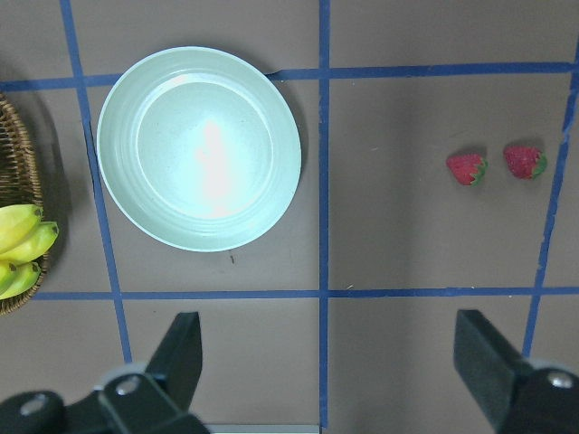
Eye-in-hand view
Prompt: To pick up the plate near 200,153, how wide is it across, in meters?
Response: It's about 0.194 m across.

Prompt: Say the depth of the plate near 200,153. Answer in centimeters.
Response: Maybe 42.4 cm.

